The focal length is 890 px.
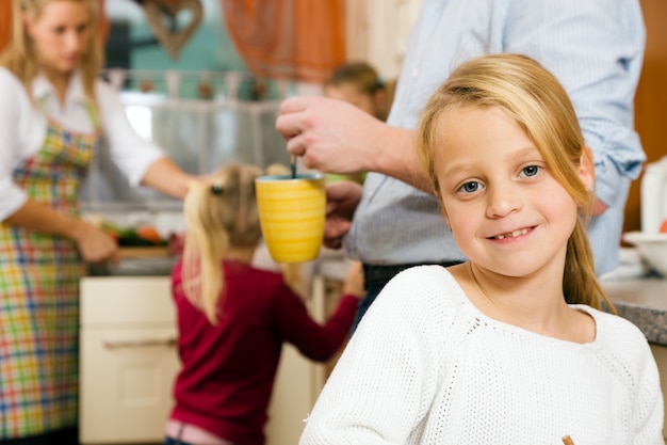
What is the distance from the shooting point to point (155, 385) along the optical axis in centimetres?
294

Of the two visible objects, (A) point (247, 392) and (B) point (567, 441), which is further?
(A) point (247, 392)

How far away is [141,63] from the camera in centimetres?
392

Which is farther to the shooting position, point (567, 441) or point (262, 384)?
point (262, 384)

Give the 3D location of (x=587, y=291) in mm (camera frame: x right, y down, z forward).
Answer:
(270, 74, 943)

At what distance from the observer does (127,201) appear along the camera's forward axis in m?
3.85

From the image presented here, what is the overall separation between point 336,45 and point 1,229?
201cm

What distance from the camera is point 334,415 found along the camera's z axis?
694 mm

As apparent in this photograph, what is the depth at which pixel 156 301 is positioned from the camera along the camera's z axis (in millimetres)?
2938

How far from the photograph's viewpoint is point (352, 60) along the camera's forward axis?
379cm

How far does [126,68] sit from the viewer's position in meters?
3.90

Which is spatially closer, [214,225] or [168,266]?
[214,225]

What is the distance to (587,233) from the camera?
3.30ft

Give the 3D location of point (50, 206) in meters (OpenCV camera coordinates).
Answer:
(-0.74, -0.04, 2.30)

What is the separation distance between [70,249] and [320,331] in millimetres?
810

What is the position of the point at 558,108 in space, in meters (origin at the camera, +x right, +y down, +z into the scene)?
(0.20, -0.10, 0.79)

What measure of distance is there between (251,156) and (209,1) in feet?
2.38

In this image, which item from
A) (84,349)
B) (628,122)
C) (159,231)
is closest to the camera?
(628,122)

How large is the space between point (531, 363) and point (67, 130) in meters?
1.79

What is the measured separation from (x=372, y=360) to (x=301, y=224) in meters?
0.43

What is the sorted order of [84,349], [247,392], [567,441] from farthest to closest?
[84,349]
[247,392]
[567,441]

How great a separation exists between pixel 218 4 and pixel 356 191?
114 inches

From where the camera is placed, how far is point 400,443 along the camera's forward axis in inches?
28.1
